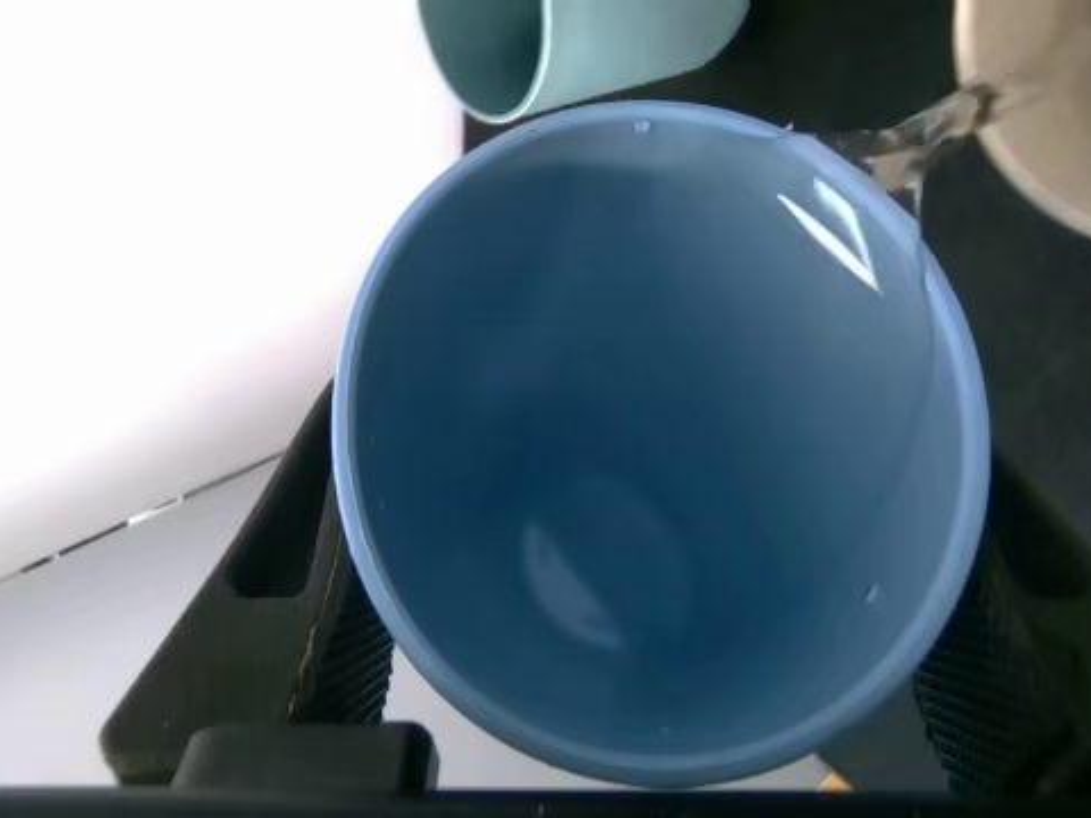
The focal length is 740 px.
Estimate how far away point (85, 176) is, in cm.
34.7
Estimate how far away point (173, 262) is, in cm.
40.0
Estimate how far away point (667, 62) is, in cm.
25.6
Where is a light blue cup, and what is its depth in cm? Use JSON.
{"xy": [660, 432], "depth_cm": 12.2}
